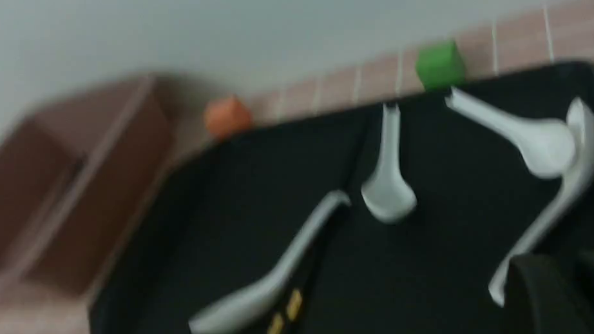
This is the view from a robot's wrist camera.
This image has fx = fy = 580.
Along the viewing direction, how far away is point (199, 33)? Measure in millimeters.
about 599mm
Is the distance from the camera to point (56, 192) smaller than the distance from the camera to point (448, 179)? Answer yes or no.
no
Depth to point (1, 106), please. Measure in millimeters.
about 755mm
